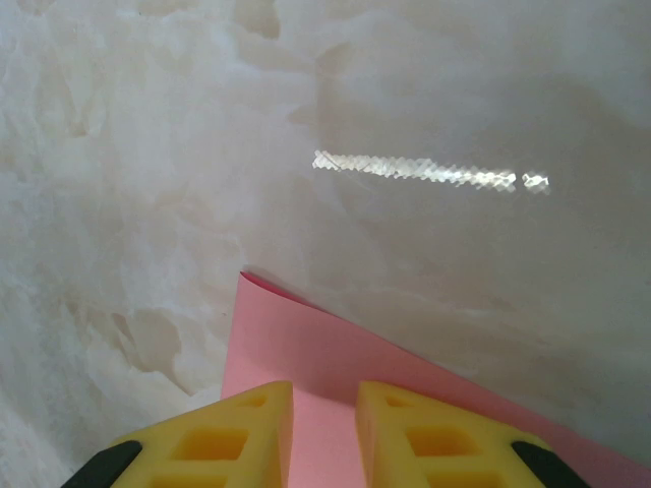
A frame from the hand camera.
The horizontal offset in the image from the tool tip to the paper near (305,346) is six millimetres to the left.
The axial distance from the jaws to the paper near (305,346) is nine millimetres.
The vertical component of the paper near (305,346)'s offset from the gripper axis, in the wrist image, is eight millimetres up.
